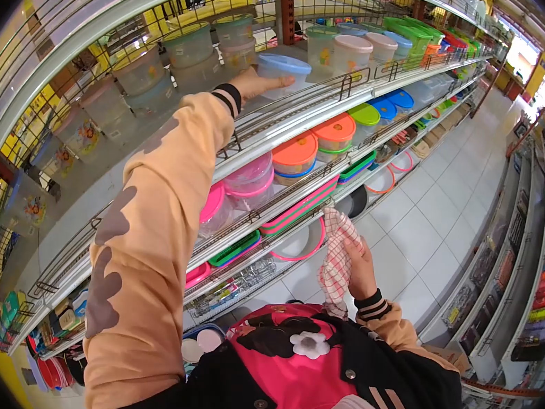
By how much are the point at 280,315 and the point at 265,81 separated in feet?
1.27

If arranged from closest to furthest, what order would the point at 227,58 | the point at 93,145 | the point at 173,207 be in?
the point at 173,207 → the point at 93,145 → the point at 227,58

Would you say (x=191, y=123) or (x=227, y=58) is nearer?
(x=191, y=123)

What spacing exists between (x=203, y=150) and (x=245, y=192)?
31.6 centimetres

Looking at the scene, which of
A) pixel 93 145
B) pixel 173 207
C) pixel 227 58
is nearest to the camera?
pixel 173 207

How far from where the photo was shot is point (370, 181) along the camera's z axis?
136.7cm

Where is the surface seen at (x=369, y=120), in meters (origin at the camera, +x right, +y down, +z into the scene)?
(0.328, -0.285, 0.628)

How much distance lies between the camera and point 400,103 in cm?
70.4

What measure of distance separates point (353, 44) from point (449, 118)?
2.32 m

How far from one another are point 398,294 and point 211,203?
1.44m

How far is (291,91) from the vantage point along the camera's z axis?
0.35m

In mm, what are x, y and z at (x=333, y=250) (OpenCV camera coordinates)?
(117, 89, 389)

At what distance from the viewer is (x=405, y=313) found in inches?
45.69

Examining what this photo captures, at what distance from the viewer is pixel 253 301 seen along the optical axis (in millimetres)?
1302

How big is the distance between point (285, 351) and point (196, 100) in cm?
32.2

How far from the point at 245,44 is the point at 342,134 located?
0.39 metres

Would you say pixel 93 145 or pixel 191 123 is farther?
pixel 93 145

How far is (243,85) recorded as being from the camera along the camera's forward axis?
280 millimetres

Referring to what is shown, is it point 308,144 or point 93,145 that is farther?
point 308,144

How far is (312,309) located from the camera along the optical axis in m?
0.43

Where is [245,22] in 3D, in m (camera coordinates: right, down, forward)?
(-0.072, -0.463, 0.390)

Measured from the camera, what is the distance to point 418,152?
1509 millimetres

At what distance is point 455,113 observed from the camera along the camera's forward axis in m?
1.63
